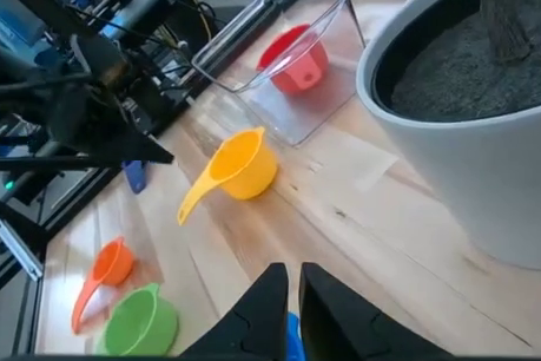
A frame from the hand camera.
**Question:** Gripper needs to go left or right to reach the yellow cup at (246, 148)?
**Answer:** left

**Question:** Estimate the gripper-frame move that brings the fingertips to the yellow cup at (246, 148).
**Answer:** 2.5 centimeters left, 3.2 centimeters down, 35.9 centimeters forward

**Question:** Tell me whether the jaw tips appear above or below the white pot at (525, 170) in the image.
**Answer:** below

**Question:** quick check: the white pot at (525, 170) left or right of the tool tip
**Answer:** right

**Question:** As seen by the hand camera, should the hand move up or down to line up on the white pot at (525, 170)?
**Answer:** up

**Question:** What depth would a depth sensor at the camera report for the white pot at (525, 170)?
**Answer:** 15.3 centimeters

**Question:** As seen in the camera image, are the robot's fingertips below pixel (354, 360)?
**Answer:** no

